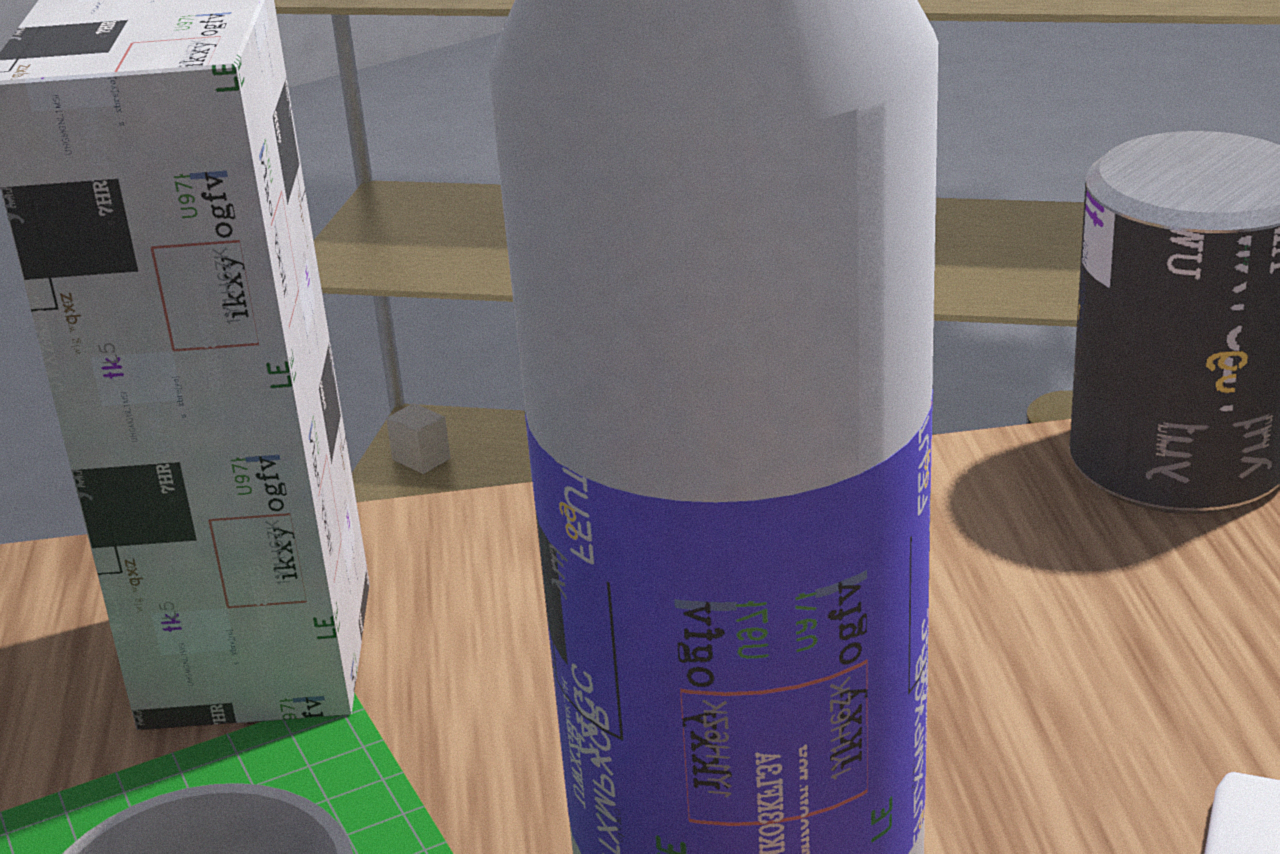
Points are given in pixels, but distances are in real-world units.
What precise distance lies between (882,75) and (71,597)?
15.41 inches

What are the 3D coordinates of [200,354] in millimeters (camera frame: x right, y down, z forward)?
(-117, -19, 507)

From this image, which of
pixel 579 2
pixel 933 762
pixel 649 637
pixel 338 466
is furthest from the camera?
pixel 338 466

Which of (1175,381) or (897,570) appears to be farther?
(1175,381)

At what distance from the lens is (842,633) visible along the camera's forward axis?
0.398m

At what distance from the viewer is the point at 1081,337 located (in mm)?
636

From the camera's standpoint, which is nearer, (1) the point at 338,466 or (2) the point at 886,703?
(2) the point at 886,703

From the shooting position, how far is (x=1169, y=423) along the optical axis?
2.023ft

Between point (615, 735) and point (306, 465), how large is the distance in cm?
14.9

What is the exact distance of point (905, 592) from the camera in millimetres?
409

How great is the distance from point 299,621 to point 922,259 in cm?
25.2

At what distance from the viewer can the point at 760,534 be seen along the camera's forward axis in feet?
1.244

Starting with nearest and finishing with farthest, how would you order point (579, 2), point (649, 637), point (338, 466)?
point (579, 2) → point (649, 637) → point (338, 466)

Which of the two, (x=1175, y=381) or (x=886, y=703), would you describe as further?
(x=1175, y=381)

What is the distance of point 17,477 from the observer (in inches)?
92.83

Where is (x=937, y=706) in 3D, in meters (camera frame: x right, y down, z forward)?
(0.087, 0.082, 0.559)

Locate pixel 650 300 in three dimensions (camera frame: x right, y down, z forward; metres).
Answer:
(0.002, -0.024, 0.355)

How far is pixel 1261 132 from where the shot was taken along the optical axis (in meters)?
3.049

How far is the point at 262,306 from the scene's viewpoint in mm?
501

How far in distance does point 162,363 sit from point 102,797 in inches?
5.18

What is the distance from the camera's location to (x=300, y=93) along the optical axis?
3484 mm

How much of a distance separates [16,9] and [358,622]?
2.865 meters

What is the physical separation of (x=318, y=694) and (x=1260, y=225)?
1.043 ft
